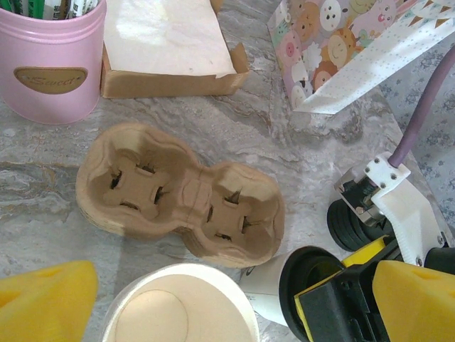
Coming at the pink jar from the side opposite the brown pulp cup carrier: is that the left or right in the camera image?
left

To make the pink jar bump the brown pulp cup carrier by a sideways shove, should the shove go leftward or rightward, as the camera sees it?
rightward

